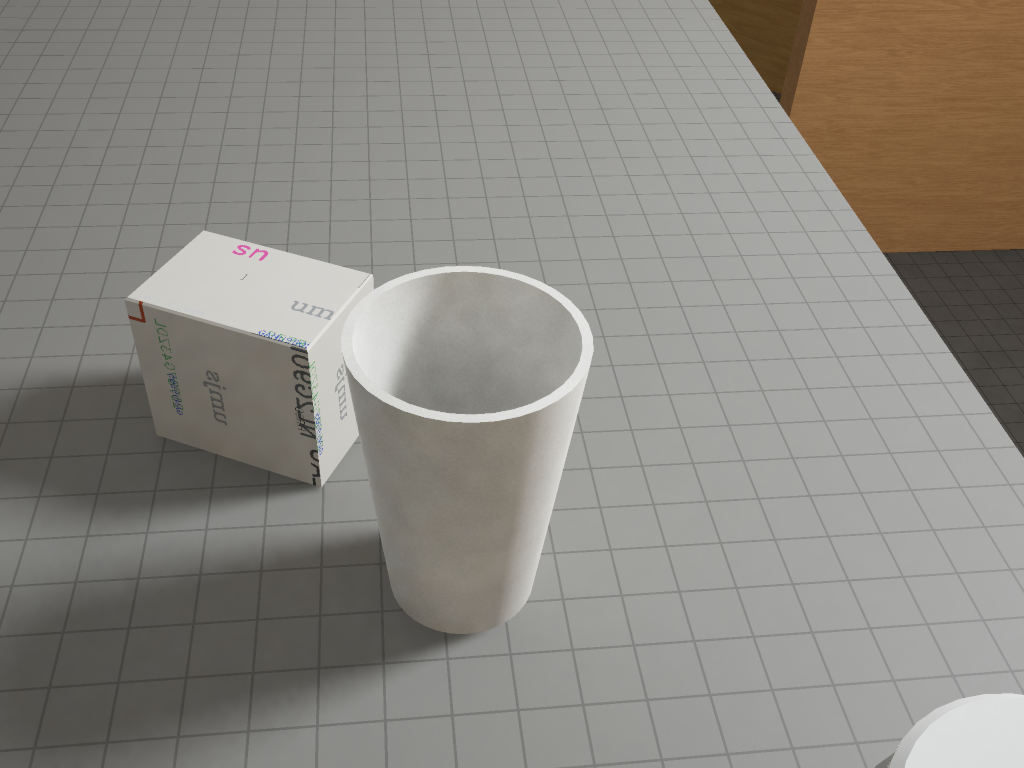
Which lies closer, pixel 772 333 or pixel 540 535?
pixel 540 535

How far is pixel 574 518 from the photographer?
0.372 meters

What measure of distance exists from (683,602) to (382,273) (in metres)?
0.217

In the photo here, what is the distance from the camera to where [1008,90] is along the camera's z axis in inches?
69.04

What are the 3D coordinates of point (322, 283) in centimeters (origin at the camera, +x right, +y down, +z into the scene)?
(-6.6, -3.5, 36.3)

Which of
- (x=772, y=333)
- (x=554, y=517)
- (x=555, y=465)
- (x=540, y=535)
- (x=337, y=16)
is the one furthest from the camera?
(x=337, y=16)

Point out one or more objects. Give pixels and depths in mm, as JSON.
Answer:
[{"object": "box", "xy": [249, 354], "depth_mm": 346}]

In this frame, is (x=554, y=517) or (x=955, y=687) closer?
(x=955, y=687)

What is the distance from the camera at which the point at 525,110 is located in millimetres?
615

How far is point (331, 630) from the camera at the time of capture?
13.02 inches

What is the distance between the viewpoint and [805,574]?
0.357m

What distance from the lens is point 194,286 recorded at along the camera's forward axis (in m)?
0.358

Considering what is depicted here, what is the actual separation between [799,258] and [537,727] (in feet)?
0.950

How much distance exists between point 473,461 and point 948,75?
1710 mm

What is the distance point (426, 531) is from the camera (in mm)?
295

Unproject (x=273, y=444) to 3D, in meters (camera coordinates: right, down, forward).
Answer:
(-0.085, 0.022, 0.371)

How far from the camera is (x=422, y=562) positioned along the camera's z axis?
0.307 m

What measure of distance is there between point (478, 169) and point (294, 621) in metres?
0.300
